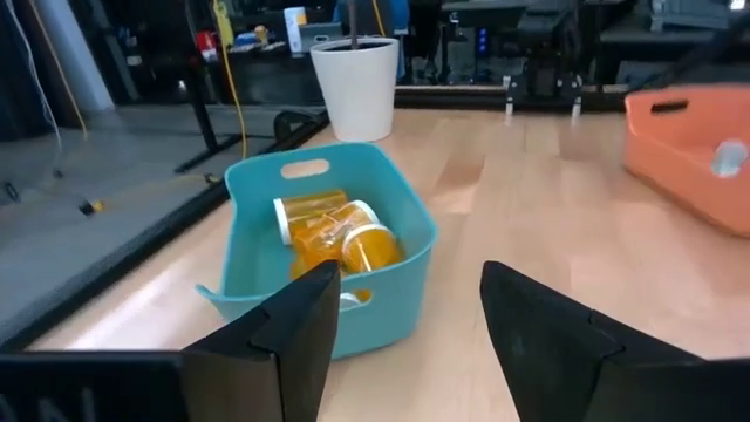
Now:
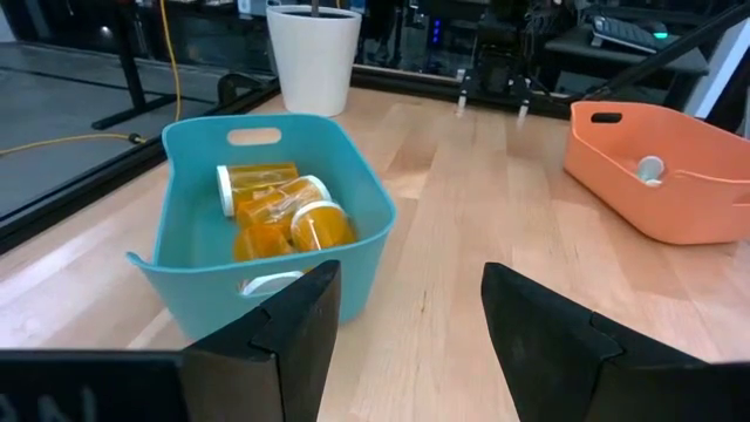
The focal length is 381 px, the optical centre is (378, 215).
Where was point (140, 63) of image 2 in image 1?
[211, 110]
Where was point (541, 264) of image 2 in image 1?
[603, 271]
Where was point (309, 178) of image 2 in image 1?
[357, 203]
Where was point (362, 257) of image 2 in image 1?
[408, 275]
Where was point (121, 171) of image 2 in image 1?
[194, 212]
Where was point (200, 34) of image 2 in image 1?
[260, 77]
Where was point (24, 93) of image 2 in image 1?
[121, 149]
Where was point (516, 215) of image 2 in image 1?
[572, 221]
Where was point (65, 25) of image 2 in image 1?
[150, 87]
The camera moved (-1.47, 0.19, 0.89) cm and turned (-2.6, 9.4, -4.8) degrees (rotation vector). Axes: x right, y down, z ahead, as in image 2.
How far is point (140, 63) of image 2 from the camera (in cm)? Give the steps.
Same point in image 1: (211, 110)
Lens distortion: small
With the camera's turn undone = (211, 110) rotated by (2.6, -9.4, 4.8) degrees = (138, 63)
Disparity in x = 138 − 140 = -2 px, too small to triangulate
Depth ≈ 335.7 cm
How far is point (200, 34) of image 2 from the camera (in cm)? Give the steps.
Same point in image 1: (260, 77)
Lens distortion: small
With the camera's turn undone = (260, 77) rotated by (2.6, -9.4, 4.8) degrees = (198, 34)
Disparity in x = 198 − 200 = -2 px, too small to triangulate
Depth ≈ 317.5 cm
